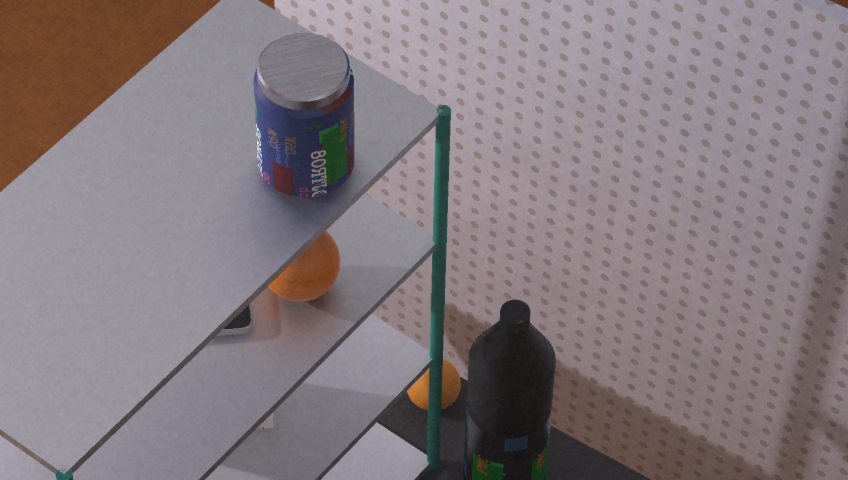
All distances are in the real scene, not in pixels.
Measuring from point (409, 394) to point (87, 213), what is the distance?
0.65 metres

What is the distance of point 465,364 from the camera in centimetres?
357.8

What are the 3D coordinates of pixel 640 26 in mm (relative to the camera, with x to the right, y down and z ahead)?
(228, -225, 2924)

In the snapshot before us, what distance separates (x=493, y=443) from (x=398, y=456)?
0.18m

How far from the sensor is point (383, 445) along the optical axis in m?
3.00

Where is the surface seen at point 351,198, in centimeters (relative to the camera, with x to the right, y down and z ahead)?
(-6.5, -3.7, 248.0)

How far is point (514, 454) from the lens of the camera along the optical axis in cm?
285.6

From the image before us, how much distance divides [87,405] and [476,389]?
57.2 centimetres

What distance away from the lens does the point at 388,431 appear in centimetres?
301.2

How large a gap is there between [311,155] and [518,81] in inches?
28.29

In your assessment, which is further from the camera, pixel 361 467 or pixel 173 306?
pixel 361 467

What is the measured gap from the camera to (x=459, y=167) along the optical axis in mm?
3288

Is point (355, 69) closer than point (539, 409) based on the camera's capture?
Yes

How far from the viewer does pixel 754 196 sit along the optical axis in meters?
3.01

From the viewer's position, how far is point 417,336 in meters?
3.60

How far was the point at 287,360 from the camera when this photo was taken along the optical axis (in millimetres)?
2601

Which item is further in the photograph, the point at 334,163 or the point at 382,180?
the point at 382,180
